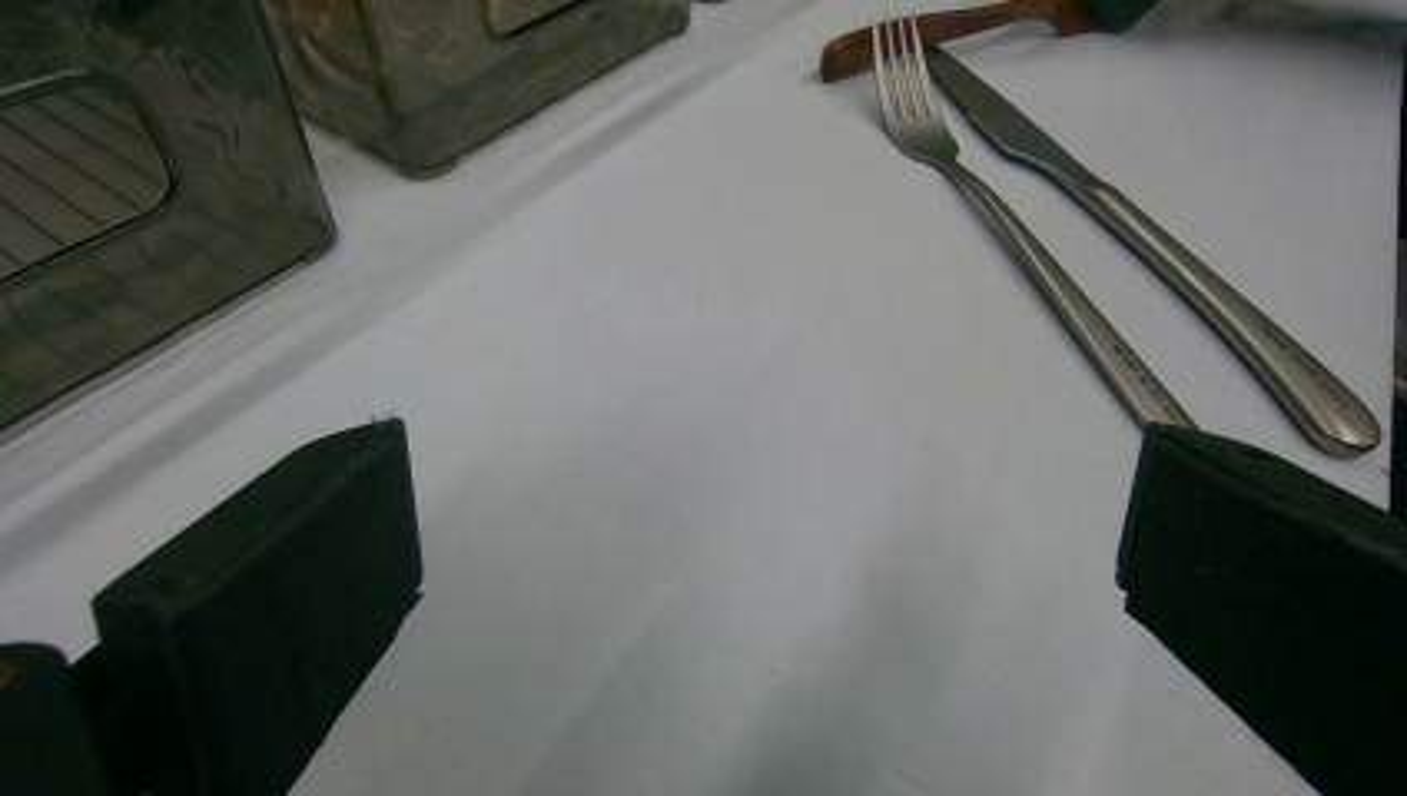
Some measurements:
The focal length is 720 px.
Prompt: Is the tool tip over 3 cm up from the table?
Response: yes

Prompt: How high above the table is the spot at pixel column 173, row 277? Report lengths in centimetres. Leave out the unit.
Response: 1.9

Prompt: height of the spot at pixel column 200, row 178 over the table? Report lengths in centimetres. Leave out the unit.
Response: 3.7

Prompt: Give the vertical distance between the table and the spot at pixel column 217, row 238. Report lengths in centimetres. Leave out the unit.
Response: 2.2

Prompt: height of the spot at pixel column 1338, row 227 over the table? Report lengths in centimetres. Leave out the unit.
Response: 0.0

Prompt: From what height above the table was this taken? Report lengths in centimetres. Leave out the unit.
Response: 14.0

